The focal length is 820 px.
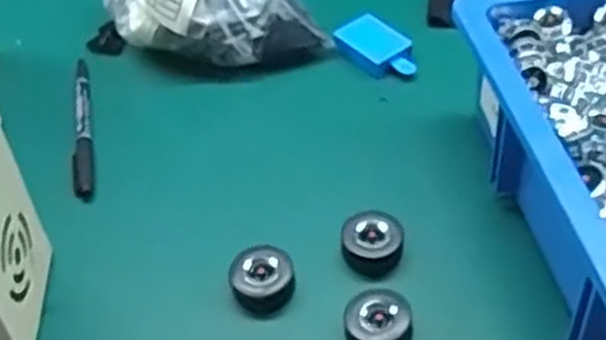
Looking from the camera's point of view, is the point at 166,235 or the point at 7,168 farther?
the point at 166,235

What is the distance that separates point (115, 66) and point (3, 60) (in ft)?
0.286

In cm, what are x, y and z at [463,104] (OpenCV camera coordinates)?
(11.5, -4.7, 58.5)

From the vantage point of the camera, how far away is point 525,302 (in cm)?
47.2

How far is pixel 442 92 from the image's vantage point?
0.596 meters

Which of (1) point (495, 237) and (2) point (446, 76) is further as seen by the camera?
(2) point (446, 76)

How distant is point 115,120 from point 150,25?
0.076m

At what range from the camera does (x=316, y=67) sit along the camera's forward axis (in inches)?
24.76

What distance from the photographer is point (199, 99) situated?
61.8 centimetres

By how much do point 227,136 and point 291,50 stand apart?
88 mm

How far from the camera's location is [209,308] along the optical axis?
483 millimetres

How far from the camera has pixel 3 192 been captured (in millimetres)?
433

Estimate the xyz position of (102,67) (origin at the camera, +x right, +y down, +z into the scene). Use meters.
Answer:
(-0.153, -0.079, 0.634)

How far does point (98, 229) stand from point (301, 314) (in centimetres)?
14.3

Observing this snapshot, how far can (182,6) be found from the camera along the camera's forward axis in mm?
590

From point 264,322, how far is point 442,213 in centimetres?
13.4

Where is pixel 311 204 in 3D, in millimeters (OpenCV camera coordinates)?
(5, 22, 536)

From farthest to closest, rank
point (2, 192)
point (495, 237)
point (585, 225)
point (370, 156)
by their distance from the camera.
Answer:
point (370, 156), point (495, 237), point (2, 192), point (585, 225)

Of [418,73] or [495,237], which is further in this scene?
[418,73]

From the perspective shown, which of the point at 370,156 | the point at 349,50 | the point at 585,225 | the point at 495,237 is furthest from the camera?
the point at 349,50

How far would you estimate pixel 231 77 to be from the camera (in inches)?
25.12

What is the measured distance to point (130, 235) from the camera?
52.1 centimetres

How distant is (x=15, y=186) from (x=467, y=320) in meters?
0.261
